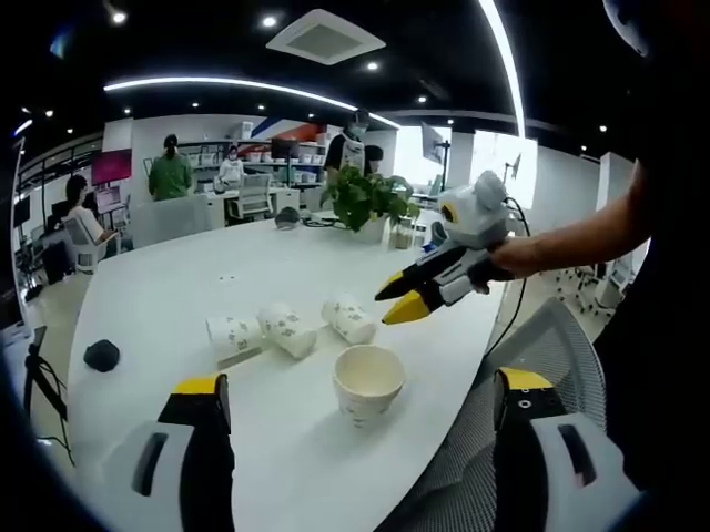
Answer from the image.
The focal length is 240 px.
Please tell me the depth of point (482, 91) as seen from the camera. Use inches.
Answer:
119.3 inches
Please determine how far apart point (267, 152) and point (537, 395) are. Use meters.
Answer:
6.067 meters
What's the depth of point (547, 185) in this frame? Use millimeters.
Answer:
3836 millimeters
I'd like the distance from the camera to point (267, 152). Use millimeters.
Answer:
4920 millimeters
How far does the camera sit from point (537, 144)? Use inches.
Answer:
147.5 inches
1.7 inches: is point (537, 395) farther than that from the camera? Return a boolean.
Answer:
true
